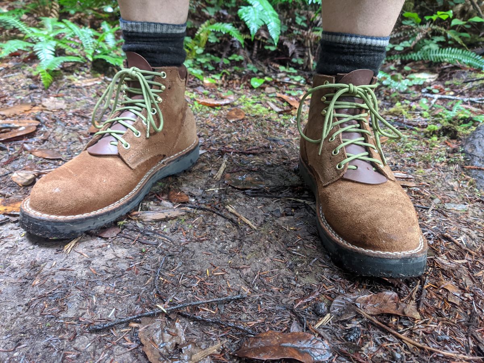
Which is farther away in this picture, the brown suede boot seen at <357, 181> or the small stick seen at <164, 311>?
brown suede boot
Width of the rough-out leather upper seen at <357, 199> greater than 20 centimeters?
No.
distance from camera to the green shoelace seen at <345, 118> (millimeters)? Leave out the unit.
452
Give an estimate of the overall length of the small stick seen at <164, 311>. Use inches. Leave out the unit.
6.3
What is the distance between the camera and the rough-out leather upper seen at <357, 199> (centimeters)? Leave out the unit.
41.3
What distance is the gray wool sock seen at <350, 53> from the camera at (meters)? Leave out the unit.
0.435
